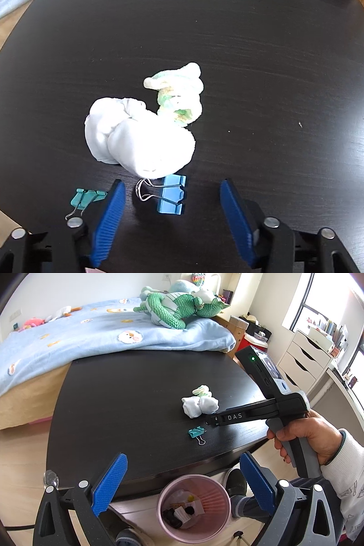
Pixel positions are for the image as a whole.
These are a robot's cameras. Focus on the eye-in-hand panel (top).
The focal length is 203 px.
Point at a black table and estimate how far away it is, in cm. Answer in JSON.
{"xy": [271, 52], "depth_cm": 14.7}
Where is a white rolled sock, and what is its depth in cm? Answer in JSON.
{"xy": [136, 140], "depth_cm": 10.1}
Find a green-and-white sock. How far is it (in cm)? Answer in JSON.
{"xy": [178, 91], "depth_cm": 11.9}
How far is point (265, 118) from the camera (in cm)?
13.2
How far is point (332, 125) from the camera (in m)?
0.12
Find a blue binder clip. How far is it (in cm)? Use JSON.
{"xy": [172, 198], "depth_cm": 12.3}
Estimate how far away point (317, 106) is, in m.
0.13
